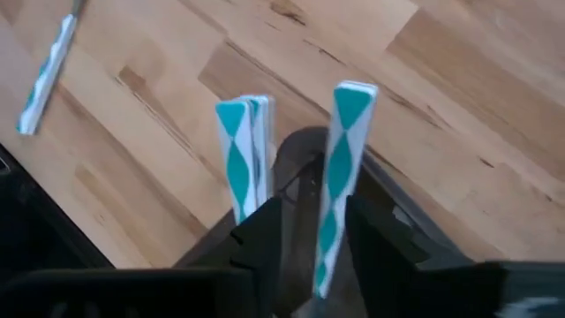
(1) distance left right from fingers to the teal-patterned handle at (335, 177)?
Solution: right 0.9 centimeters
